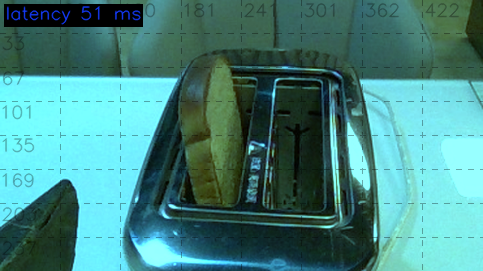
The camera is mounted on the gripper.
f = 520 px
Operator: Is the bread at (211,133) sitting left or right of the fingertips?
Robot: Left
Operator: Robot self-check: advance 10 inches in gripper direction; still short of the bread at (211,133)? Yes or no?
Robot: No
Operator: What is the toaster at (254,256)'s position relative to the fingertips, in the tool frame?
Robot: Left: 0.2 inches, then down: 5.9 inches, then forward: 4.7 inches
